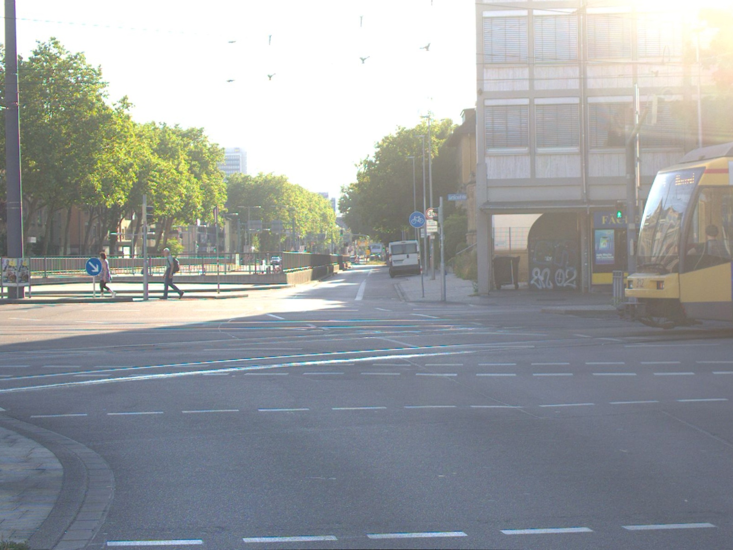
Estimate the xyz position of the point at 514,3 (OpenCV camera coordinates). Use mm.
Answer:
(5199, -9470, 55078)

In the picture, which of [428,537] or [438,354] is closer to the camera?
[428,537]

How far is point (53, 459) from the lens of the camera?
1147cm

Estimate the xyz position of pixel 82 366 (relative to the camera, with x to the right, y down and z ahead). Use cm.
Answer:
(-376, 121, 2081)

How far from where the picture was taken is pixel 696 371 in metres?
19.1

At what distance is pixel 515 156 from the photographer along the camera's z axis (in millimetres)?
55137

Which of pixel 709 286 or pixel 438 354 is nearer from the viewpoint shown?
pixel 438 354

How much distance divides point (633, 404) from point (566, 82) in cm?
4053

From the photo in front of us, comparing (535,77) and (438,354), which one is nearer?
(438,354)

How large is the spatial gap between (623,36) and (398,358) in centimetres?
3544

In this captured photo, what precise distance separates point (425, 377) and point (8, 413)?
5573 millimetres

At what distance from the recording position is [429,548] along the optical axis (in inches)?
316

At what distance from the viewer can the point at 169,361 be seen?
71.5 ft

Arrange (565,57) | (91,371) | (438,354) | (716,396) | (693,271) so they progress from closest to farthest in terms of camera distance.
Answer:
1. (716,396)
2. (91,371)
3. (438,354)
4. (693,271)
5. (565,57)

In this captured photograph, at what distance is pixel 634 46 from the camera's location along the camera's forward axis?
5461cm

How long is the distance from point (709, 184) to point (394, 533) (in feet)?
60.8

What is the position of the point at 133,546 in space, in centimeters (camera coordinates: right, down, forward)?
(-121, 140, 817)

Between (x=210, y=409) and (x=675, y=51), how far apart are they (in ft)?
139

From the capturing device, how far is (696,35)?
5439 centimetres

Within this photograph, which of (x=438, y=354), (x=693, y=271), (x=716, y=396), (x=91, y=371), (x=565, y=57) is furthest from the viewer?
(x=565, y=57)

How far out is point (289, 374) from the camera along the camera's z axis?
19.1m

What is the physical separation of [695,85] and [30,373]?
38766 millimetres

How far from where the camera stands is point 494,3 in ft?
181
